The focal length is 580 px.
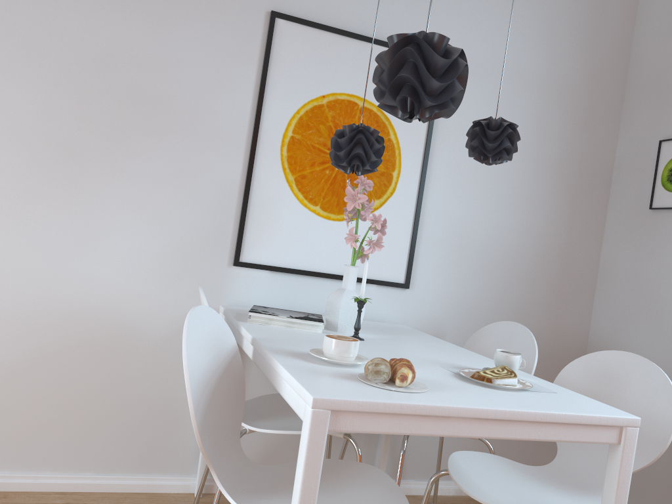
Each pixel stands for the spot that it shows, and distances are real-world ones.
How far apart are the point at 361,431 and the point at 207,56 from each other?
169 centimetres

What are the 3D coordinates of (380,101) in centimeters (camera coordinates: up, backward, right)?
(46, -184, 20)

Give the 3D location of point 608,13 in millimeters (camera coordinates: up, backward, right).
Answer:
(1155, -2895, 1441)

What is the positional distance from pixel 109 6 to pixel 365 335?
1.56 meters

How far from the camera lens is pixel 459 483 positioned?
1.67m

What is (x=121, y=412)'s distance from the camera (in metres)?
2.27

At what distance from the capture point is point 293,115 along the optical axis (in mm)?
2420

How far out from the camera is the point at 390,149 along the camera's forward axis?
8.40ft

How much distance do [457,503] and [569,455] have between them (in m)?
0.91

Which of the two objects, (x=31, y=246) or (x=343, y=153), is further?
(x=31, y=246)

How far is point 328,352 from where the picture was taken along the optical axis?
1493mm

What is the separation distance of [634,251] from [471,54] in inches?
47.5

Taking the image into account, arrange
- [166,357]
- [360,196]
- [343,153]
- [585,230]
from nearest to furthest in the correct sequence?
[343,153], [360,196], [166,357], [585,230]

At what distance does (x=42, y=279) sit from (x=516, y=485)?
5.81ft

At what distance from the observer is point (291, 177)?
95.6 inches

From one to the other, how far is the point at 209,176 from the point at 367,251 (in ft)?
2.39

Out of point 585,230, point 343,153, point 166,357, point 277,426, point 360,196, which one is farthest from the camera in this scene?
point 585,230

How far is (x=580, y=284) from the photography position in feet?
9.57

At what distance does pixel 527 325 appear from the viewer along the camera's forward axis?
9.30 ft

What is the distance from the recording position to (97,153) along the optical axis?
2205 mm

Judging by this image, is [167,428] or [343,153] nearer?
[343,153]

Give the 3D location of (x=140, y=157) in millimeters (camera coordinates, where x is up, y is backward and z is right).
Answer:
(342, -2253, -689)
